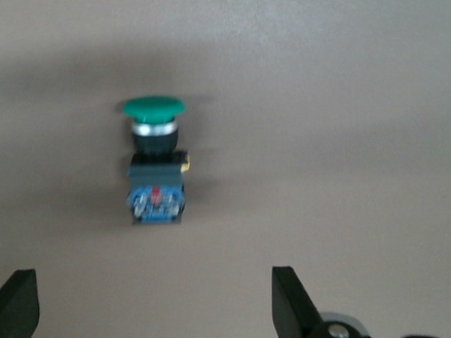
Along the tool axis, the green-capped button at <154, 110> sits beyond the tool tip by 0.090 m.
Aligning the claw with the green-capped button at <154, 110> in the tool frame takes 0.005 m left and 0.062 m up.
